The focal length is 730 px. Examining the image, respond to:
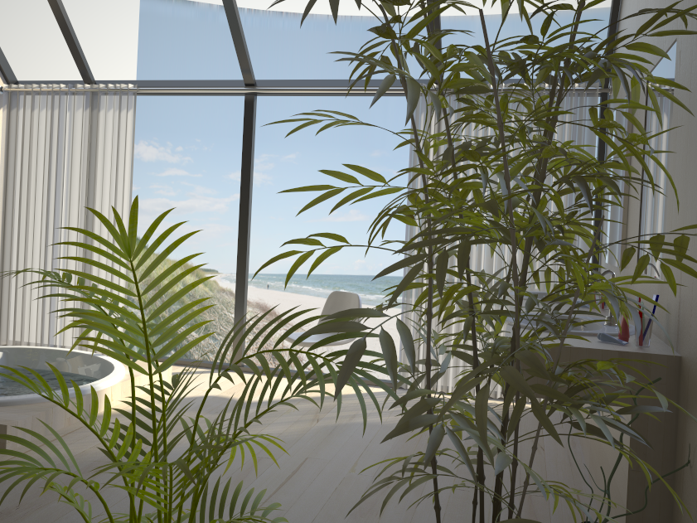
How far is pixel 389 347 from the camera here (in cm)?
112

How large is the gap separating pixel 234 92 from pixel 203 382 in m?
2.07

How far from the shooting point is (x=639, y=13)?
1.27 metres

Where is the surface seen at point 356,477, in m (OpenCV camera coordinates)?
(0.04, 0.96, 3.32)

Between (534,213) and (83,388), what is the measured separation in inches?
131

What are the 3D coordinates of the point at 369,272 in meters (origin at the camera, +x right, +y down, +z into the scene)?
(0.44, 0.22, 15.60)

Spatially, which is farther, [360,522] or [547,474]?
[547,474]

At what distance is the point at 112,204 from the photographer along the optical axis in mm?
5510

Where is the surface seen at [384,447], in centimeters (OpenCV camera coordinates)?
(18, 95, 379)

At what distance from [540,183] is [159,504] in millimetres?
960

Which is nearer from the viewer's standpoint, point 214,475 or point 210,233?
point 214,475

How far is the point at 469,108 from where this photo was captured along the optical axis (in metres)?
1.28

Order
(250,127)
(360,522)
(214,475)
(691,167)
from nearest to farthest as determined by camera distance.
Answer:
1. (691,167)
2. (360,522)
3. (214,475)
4. (250,127)

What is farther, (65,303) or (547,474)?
(65,303)

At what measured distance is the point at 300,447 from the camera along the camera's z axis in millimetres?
3703

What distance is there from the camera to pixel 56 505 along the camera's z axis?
2.82 m

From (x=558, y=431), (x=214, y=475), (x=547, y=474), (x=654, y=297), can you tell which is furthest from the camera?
(x=558, y=431)

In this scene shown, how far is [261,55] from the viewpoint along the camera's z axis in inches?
600

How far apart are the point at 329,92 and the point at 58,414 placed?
2731mm

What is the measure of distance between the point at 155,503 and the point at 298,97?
14.5m

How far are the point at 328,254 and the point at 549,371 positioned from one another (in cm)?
45

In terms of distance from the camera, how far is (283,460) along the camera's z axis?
138 inches

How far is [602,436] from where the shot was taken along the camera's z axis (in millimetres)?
1272
